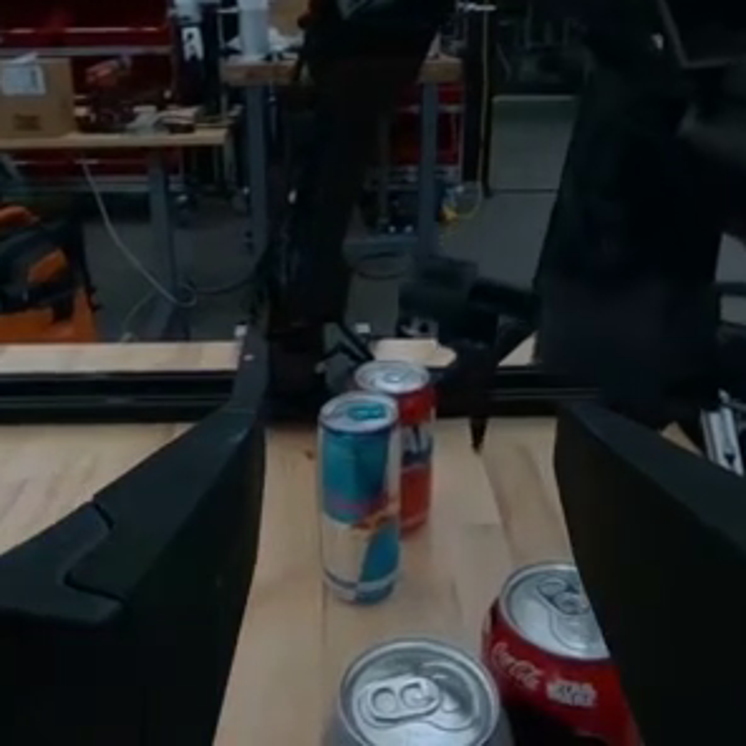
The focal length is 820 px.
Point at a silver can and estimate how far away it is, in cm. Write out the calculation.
Location: (419, 699)
Endpoints: (338, 691), (495, 691)
Apparent size = 495 - 338 = 157 px
Physical size ~ 5.4 cm
Distance from the camera = focal length * physical size / apparent size = 820 * 5.4 / 157 = 28.2 cm
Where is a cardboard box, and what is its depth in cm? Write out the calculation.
Location: (16, 91)
Endpoints: (13, 60), (19, 138)
Apparent size = sqrt((19 - 13)**2 + (138 - 60)**2) = 78 px
Physical size ~ 24.2 cm
Distance from the camera = focal length * physical size / apparent size = 820 * 24.2 / 78 = 254.4 cm
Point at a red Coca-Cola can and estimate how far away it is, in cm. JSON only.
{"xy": [548, 659], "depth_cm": 31.1}
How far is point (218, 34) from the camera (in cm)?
265.7
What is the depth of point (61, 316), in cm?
225.4
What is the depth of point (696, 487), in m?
0.08
